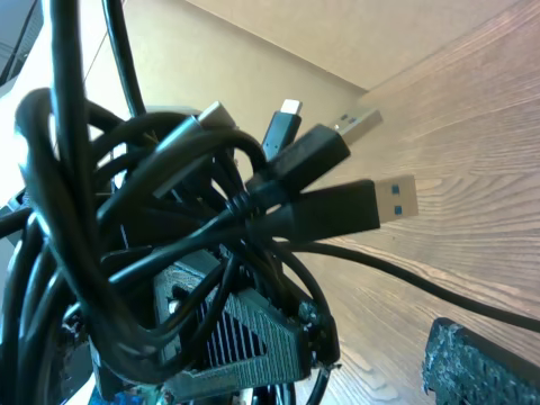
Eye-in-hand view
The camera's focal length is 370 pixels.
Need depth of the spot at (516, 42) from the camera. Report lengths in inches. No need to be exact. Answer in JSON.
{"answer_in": 19}
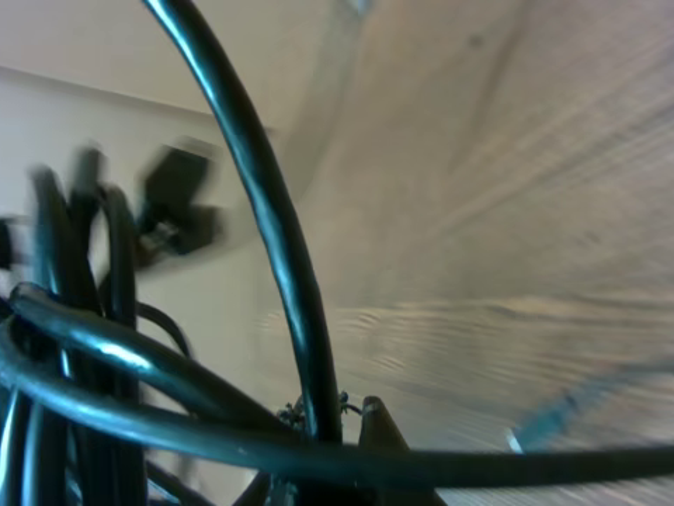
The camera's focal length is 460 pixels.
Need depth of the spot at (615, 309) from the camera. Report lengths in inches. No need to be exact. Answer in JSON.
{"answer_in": 9}
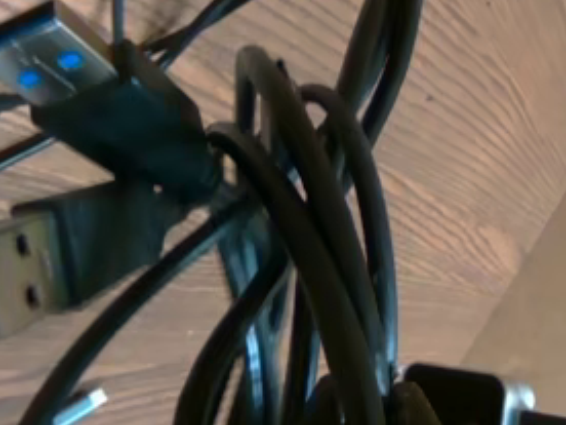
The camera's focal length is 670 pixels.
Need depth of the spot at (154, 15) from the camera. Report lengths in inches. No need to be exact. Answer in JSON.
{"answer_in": 11}
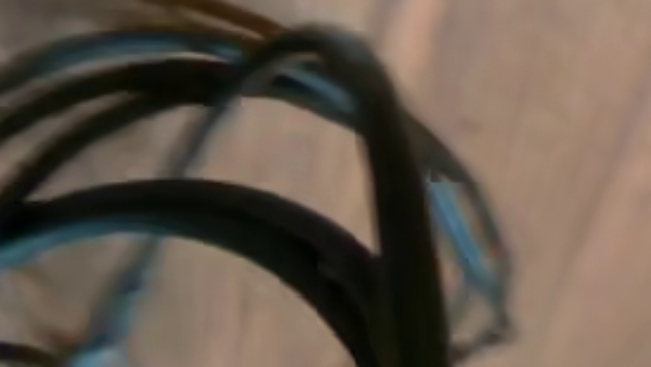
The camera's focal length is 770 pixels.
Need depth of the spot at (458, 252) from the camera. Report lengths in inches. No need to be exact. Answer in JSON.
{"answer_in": 10}
